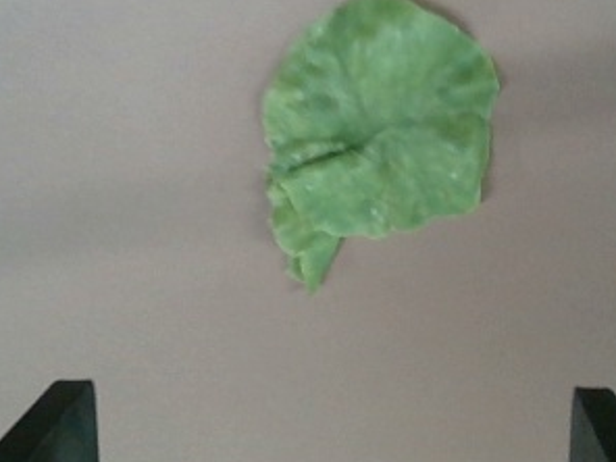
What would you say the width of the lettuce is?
Looks like 11.7 cm.
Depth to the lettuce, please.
36.4 cm, roughly.
